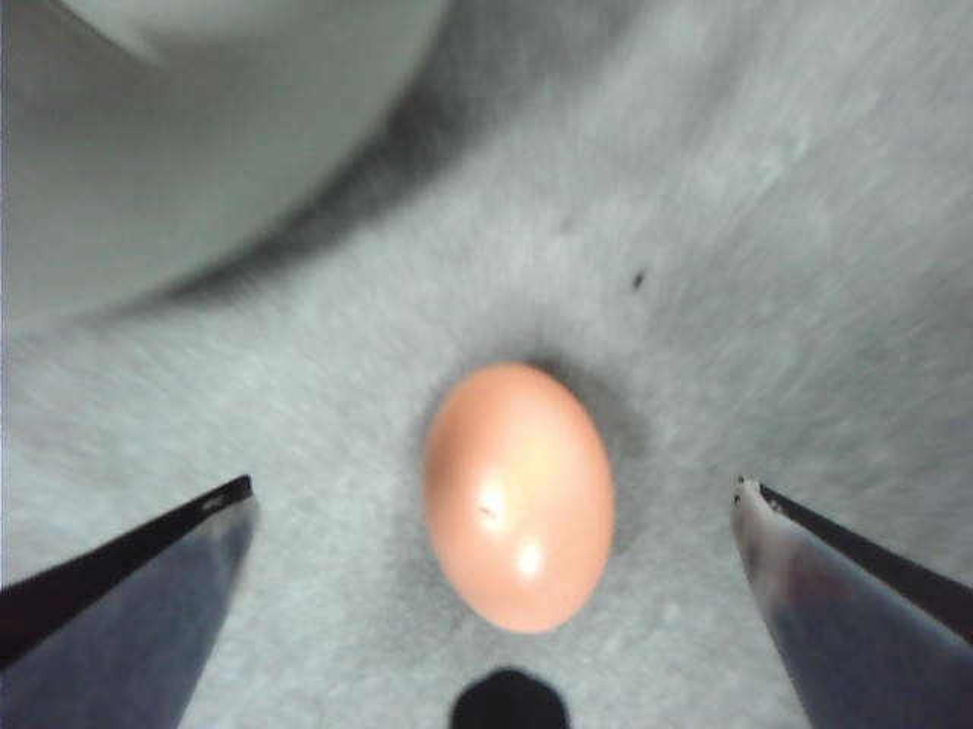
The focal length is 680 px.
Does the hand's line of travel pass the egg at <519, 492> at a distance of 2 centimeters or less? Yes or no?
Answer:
Yes.
